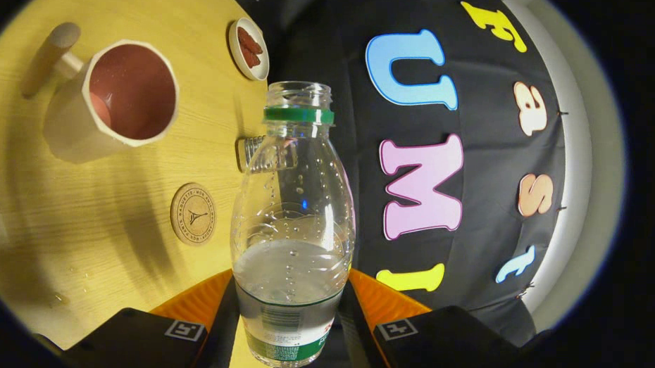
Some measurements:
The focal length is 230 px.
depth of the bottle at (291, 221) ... 9.3 cm
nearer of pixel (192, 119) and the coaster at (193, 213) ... The coaster at (193, 213)
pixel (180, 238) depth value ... 23.2 cm
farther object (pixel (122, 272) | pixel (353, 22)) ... Pixel (353, 22)
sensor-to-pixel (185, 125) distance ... 30.0 cm
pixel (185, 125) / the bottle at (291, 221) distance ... 31.6 cm
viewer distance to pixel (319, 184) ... 9.5 cm
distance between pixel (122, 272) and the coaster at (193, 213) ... 13.8 cm
